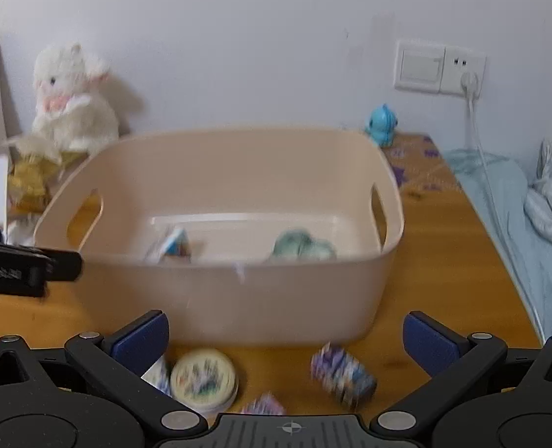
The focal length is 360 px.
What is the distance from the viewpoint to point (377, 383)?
27.6cm

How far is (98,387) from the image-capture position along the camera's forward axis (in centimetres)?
6.8

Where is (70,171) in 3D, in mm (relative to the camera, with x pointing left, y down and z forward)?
(309, -80, 489)

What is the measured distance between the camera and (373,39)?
0.554 metres

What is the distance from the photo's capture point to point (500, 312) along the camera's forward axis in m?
0.319

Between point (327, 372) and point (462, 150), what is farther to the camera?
point (462, 150)

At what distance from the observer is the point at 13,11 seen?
19.87 inches

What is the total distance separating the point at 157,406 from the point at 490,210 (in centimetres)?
62.4

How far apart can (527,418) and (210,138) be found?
1.266ft

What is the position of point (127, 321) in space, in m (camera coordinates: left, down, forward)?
(0.127, 0.082, 0.288)

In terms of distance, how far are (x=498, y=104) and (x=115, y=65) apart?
2.411 ft

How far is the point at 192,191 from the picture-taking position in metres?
0.434

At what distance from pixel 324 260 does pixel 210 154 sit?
0.229 m

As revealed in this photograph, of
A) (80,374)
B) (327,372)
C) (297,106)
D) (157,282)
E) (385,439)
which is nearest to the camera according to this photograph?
(385,439)

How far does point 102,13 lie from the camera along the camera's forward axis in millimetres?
531

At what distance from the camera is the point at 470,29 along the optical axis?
0.518 meters

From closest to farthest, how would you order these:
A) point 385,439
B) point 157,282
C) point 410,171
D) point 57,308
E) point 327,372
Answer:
point 385,439, point 157,282, point 327,372, point 57,308, point 410,171

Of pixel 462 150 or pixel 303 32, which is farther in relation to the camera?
pixel 462 150

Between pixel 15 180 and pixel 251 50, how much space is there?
0.445 m

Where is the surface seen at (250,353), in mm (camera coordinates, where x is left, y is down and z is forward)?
(23, 112, 306)

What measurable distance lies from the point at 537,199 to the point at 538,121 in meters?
0.204

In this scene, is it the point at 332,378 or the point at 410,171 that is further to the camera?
the point at 410,171

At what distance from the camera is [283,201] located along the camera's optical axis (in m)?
0.434
